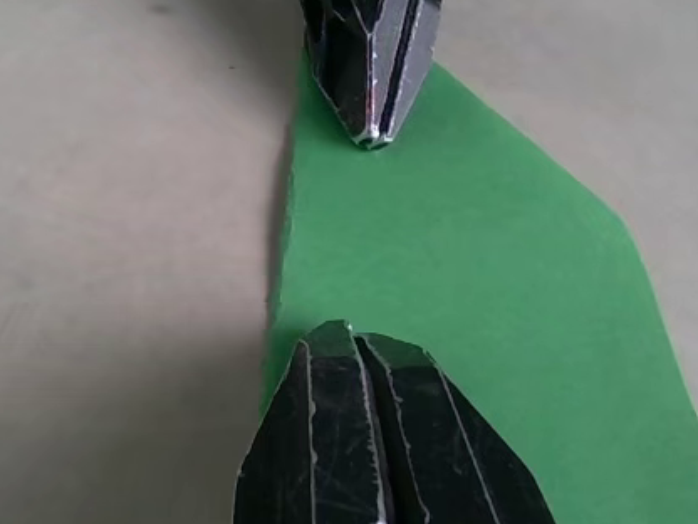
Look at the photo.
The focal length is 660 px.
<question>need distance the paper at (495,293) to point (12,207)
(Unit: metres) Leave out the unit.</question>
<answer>0.088</answer>
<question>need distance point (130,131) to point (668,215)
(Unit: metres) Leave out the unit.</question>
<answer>0.129</answer>
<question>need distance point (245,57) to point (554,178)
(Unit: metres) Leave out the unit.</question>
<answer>0.076</answer>
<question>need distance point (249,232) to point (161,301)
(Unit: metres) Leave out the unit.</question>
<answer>0.021</answer>
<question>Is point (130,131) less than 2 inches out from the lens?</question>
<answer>No</answer>
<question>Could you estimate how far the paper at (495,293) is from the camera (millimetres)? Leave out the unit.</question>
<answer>126</answer>
